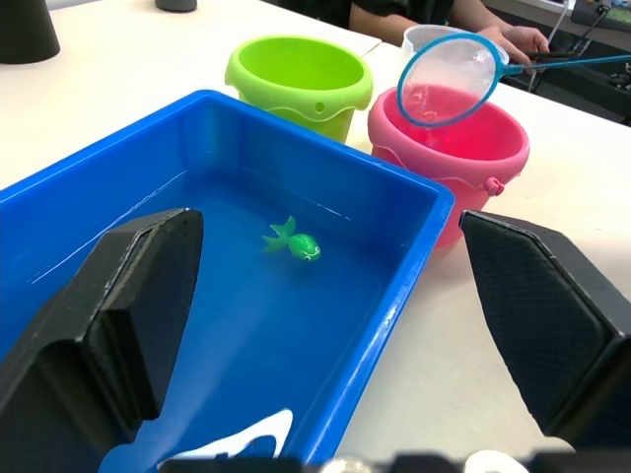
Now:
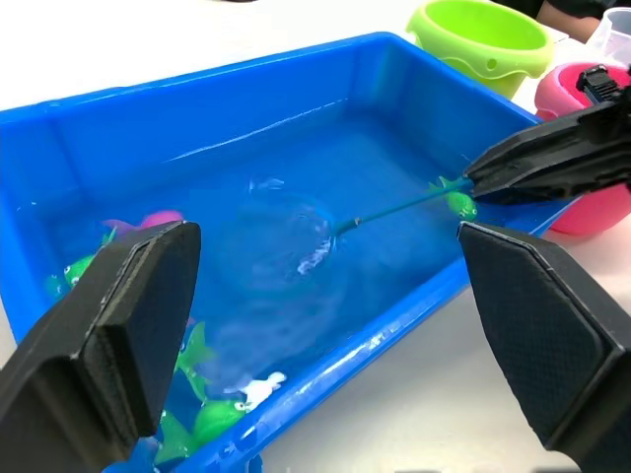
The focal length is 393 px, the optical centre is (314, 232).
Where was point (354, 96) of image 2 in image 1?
[190, 164]
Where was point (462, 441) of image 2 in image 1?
out of view
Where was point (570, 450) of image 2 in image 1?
on the gripper
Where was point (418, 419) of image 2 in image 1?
out of view
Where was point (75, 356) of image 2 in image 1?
on the gripper
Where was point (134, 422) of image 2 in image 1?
on the gripper
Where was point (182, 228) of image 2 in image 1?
on the gripper
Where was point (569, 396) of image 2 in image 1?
on the gripper
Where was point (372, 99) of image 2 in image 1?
[211, 162]
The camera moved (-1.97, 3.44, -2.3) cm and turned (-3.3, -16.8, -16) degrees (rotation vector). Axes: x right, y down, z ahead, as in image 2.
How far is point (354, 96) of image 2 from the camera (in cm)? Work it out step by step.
Same point in image 1: (190, 164)
Lens distortion: small
With the camera's turn undone = (190, 164) rotated by (3.3, 16.8, 16) degrees = (333, 129)
Disparity in y = 129 - 96 = 33 px
Pixels from centre = 129 - 232 = -103 px
Depth = (focal length * move down - pixels from centre * move ahead) / disparity = (393 * 3.44 - (-103) * (-2.3)) / 33 = (1351.92 - 236.9) / 33 = 1115.02 / 33 = 33.8 cm
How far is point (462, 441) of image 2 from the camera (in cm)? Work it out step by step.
Same point in image 1: out of view, so can't triangulate
Depth by eye ≈ 19.0 cm
